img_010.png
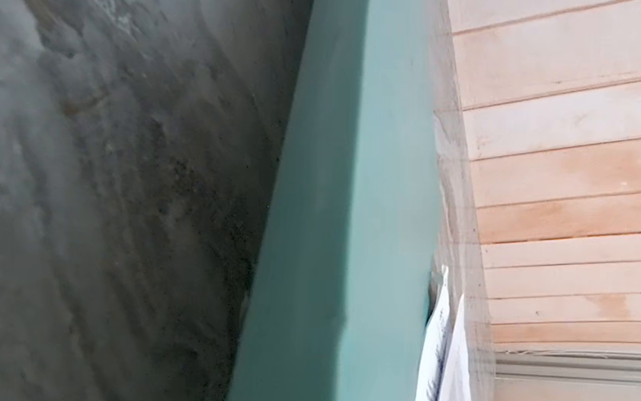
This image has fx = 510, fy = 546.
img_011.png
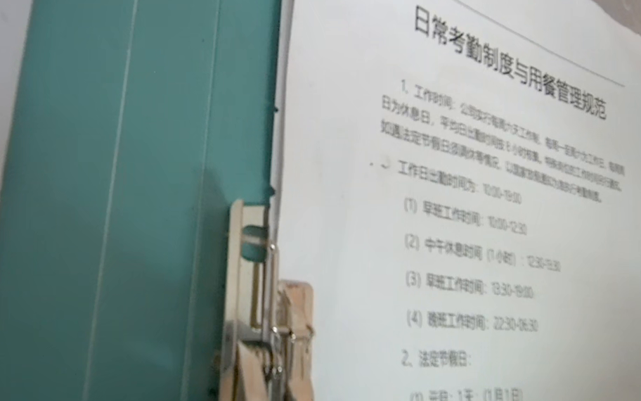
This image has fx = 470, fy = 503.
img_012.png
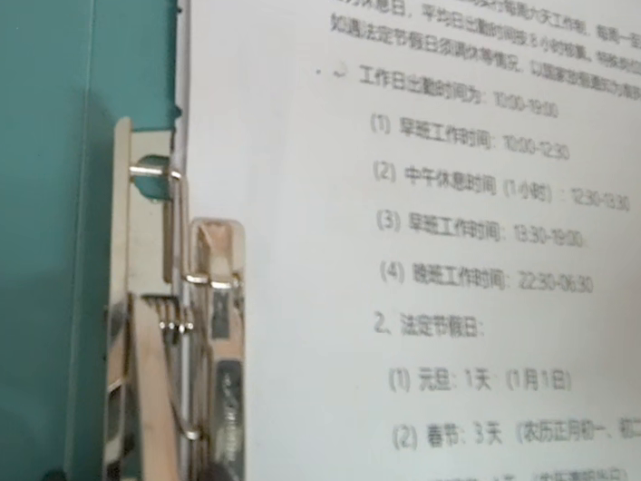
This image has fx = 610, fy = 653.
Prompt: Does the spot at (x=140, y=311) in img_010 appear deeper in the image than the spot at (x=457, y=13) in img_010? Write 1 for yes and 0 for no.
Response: 0

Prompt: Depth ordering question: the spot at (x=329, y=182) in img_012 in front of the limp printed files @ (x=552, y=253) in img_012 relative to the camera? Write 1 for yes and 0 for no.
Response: 1

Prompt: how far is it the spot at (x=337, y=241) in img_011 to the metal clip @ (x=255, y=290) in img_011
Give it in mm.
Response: 27 mm

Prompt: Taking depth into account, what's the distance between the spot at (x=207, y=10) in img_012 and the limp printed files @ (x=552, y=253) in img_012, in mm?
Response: 98 mm

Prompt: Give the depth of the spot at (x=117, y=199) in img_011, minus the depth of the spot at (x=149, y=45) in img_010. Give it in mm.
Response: -29 mm

